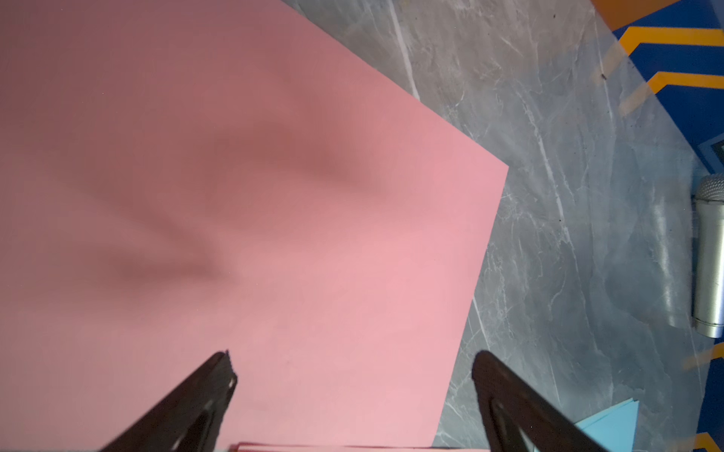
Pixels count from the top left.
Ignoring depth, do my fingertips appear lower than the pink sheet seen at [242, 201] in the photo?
Yes.
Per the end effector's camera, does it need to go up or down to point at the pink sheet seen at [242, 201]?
Up.
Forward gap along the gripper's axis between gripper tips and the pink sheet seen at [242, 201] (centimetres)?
5.4 cm.
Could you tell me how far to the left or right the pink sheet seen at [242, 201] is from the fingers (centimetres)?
5.5 cm left.
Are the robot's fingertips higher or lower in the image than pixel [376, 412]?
Higher.
